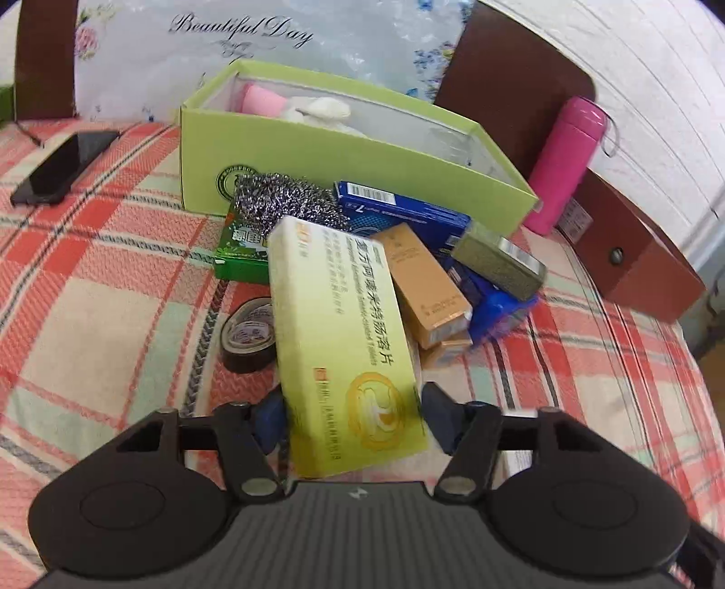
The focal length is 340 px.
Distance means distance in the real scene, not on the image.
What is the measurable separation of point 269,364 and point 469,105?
14.48 inches

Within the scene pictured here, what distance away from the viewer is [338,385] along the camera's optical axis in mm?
128

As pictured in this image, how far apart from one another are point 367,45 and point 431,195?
21.4 centimetres

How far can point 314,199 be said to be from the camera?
0.19 m

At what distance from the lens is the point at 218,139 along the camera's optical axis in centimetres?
18.8

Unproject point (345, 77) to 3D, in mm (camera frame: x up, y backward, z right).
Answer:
(237, -291, -12)

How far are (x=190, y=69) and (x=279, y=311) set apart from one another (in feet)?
1.19

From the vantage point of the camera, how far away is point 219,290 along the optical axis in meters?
0.20

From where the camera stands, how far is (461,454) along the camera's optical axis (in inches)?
2.82

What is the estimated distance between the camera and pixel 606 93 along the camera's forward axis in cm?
31.1

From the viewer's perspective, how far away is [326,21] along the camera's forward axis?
0.27 m

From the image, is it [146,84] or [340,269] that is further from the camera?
[146,84]

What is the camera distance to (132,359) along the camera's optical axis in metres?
0.15

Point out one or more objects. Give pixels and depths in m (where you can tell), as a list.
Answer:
- tape roll (249, 335): 0.166 m
- steel scourer (286, 200): 0.186 m
- open green box (317, 154): 0.206 m
- black phone (64, 166)
- olive tin (499, 261): 0.196 m
- blue carton (403, 211): 0.222 m

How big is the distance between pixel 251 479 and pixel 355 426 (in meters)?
0.07

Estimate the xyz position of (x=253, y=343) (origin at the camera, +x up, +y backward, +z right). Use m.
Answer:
(-0.019, -0.163, -0.052)

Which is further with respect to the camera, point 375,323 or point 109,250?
point 109,250

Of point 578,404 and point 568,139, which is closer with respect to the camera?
point 578,404
